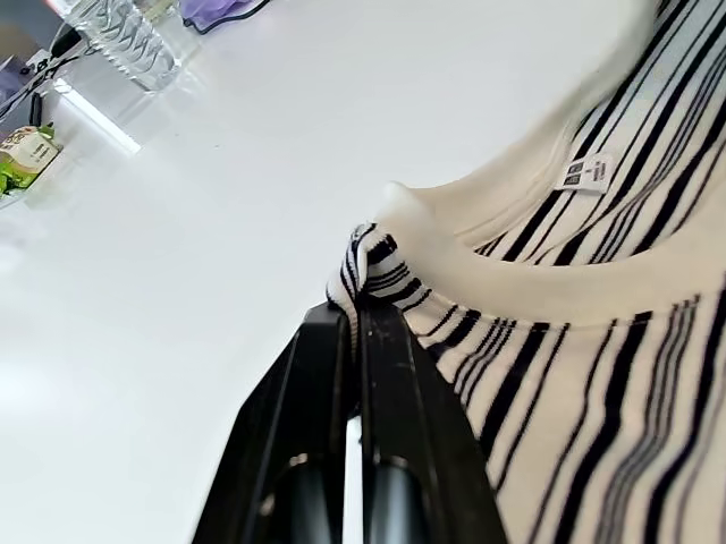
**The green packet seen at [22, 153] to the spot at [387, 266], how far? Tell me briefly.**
approx 0.629 m

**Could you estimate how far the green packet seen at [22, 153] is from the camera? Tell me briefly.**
Roughly 0.462 m from the viewpoint.

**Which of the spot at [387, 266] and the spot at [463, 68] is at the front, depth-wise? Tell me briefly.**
The spot at [387, 266] is the nearer one.

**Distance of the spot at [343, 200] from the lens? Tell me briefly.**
Estimated at 0.221 m.

